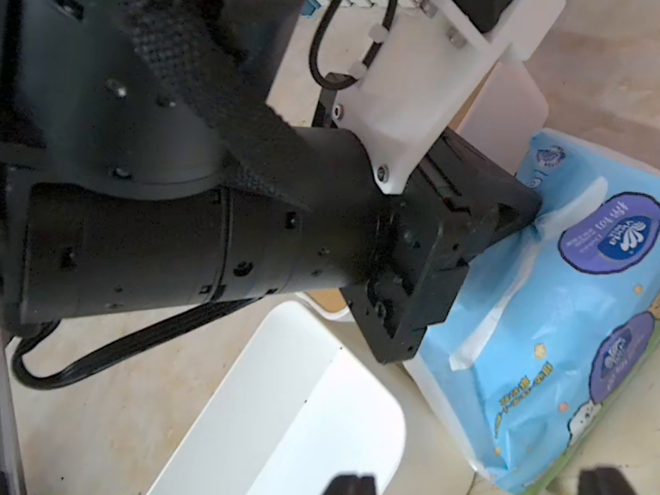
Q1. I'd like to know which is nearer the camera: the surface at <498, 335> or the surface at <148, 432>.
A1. The surface at <498, 335>

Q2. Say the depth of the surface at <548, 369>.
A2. About 221mm

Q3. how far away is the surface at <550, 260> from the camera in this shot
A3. About 236mm

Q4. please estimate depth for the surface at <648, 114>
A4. About 284mm

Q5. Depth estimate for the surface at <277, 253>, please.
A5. About 193mm

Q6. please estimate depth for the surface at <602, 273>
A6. About 215mm

